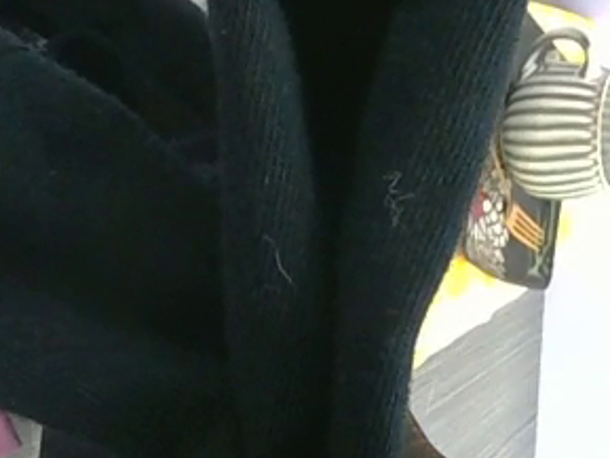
What is the distance between the camera and the spot at column 391, row 176 in cm? ~9.8 cm
Compute the depth of the spot at column 340, row 62 in camera coordinates. Report lengths in cm. ~10.9 cm
Which one's nearer, the spot at column 431, row 205 or the spot at column 77, row 108? the spot at column 431, row 205
What distance is the spot at column 72, row 262 from the camera at in cm? ~12.3 cm
I'd like the distance from the camera to the spot at column 112, row 302. Report lengths in cm. ~12.5 cm
Depth of the spot at column 319, row 7 from the viewer in cm? ~10.6 cm
how far the spot at column 77, row 108 from the spot at column 72, row 262
Report lengths in cm. ~2.2 cm
